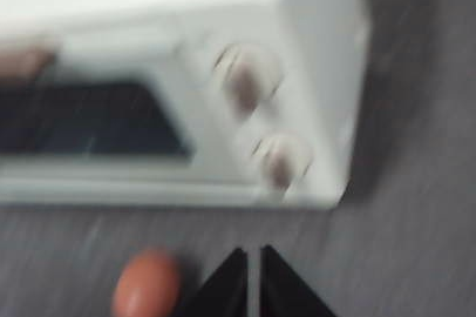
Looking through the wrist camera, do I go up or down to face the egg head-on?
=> down
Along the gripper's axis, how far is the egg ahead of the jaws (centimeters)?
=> 18.9 cm
